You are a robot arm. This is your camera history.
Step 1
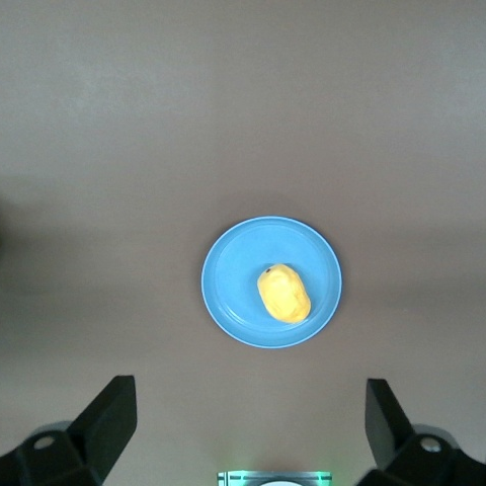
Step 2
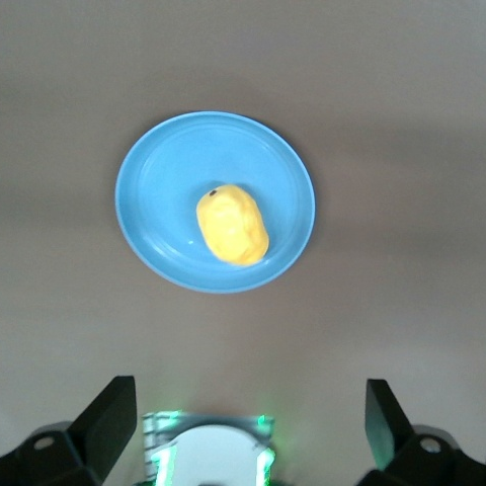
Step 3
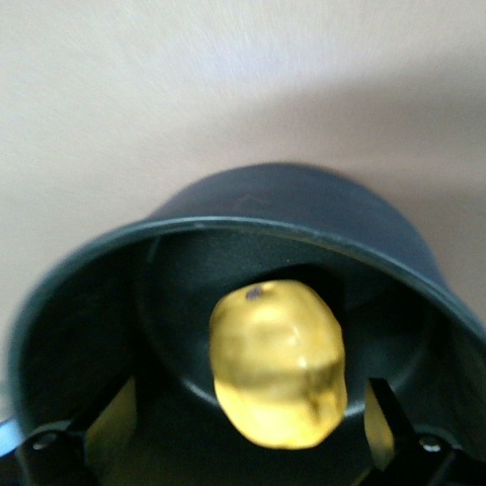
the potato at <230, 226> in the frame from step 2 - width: 6.1 cm
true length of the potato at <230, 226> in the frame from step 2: 8.6 cm
